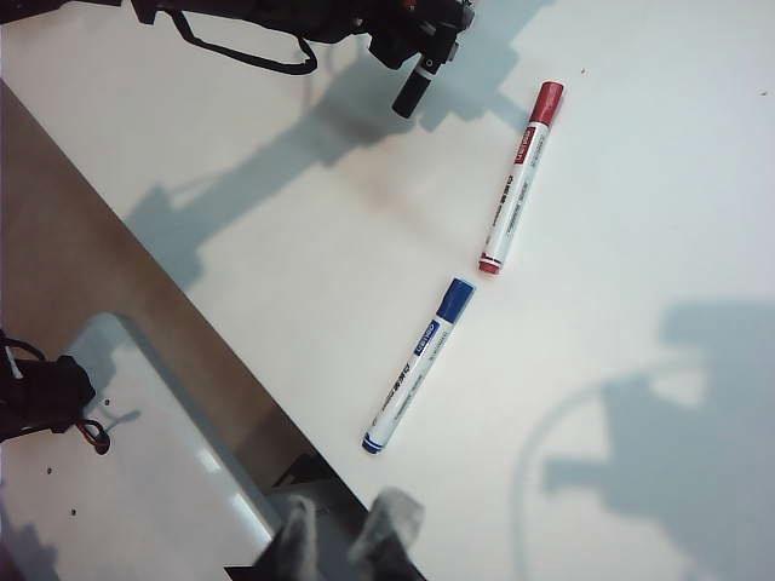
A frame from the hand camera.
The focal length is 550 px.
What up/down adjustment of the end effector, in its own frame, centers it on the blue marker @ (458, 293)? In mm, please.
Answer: Down by 130 mm.
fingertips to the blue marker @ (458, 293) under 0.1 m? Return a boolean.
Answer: False
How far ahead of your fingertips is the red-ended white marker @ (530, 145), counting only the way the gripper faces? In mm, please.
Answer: 331 mm.
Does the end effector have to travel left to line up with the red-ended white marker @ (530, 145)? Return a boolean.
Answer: False
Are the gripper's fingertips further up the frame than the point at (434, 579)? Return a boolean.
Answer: True.
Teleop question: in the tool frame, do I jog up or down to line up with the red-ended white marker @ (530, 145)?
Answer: Down.
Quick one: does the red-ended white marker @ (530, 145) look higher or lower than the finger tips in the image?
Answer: Higher.
